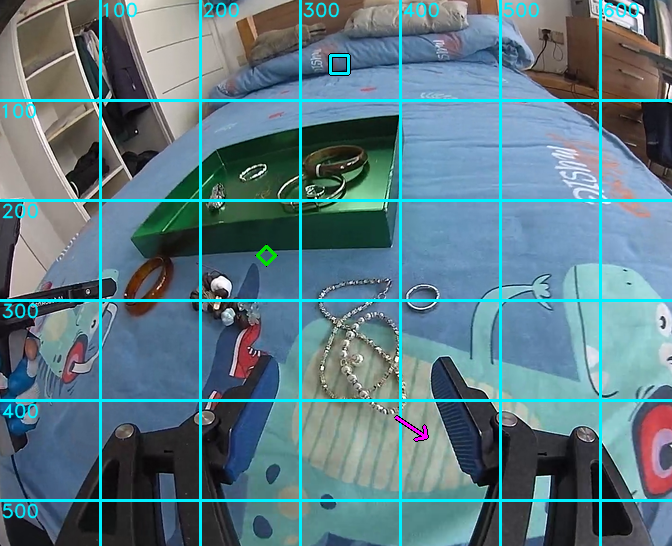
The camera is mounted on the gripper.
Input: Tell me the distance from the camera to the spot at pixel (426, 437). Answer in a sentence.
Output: The scene depth at the spot at pixel (426, 437) is 12.3 centimeters.
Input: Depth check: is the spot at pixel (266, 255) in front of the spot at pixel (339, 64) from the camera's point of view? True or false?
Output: True.
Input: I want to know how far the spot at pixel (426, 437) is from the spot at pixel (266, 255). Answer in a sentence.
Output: The vector from the spot at pixel (426, 437) to the spot at pixel (266, 255) has a length of 18.5 centimeters.
